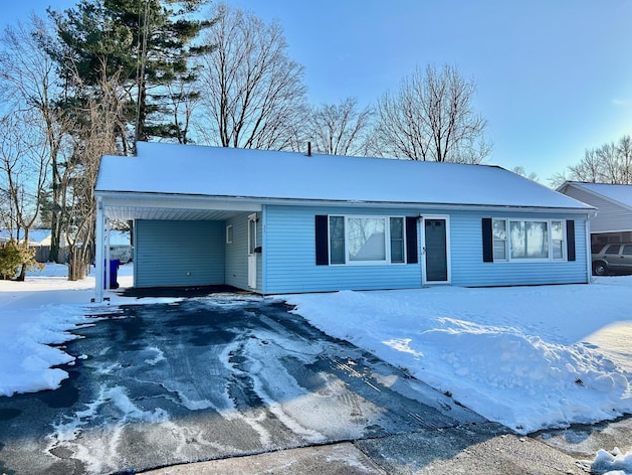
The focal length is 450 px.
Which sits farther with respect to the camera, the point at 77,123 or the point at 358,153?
the point at 358,153

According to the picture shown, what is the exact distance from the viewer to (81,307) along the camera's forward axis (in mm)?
8943

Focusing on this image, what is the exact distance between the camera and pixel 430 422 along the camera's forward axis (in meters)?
3.43

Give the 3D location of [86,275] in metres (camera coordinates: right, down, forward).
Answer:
(-10.43, 1.72, 20.31)

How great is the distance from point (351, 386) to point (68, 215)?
18170 mm

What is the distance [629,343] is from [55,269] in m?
25.9

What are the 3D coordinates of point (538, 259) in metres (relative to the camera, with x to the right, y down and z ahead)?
(6.85, 0.67, 13.73)

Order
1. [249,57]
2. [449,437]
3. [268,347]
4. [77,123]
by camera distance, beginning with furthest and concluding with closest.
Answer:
[249,57] → [77,123] → [268,347] → [449,437]

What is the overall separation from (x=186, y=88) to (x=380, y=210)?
1728 centimetres

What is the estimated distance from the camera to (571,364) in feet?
14.5

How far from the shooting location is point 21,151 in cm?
1786

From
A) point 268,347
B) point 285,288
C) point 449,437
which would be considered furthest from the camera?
point 285,288

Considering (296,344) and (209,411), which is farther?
(296,344)

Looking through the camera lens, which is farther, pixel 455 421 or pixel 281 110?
pixel 281 110

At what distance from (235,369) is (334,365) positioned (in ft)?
3.53

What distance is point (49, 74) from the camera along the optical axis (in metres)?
20.6

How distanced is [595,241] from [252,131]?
20570 millimetres

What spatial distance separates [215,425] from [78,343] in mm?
3500

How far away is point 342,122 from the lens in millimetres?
30045

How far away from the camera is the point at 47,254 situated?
108 feet

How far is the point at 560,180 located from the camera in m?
44.3

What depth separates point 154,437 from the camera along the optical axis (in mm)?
3036

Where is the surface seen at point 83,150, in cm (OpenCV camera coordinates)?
(-944, -353, 1814)
